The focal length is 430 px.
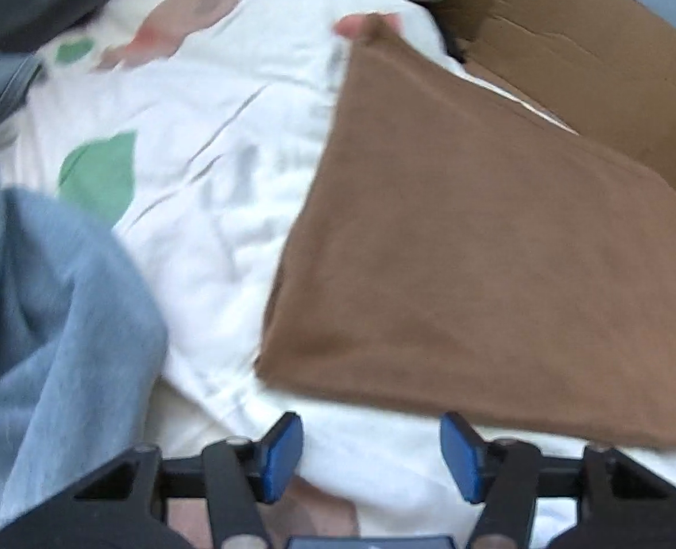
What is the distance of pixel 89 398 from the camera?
11.3 cm

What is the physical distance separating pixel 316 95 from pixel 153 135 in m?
0.12

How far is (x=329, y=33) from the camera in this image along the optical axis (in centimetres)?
32.3

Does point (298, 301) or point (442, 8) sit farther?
point (442, 8)

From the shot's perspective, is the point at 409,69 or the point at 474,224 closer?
the point at 474,224

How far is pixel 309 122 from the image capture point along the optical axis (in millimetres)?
284

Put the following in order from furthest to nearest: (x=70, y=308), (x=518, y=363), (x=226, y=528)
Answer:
1. (x=518, y=363)
2. (x=70, y=308)
3. (x=226, y=528)

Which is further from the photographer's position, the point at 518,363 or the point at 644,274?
the point at 644,274

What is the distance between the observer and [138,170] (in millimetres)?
216

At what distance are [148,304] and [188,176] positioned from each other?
97mm

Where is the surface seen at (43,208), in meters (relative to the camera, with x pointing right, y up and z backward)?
(-0.131, 0.033, -0.155)

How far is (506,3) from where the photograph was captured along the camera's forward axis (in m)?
0.47

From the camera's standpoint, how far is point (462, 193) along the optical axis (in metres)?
0.27

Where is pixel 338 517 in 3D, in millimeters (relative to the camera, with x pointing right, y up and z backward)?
(-1, -93, -145)

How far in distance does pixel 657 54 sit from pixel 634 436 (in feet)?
1.57

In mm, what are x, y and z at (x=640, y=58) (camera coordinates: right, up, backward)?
(374, 294, -390)

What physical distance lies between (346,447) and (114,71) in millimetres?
318

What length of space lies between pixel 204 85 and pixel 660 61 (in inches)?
20.62

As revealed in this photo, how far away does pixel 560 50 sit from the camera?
1.512 ft

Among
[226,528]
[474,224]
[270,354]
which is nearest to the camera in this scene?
[226,528]

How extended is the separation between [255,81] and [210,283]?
179 millimetres

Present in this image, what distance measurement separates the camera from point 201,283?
0.19 metres

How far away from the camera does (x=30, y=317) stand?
0.492 ft
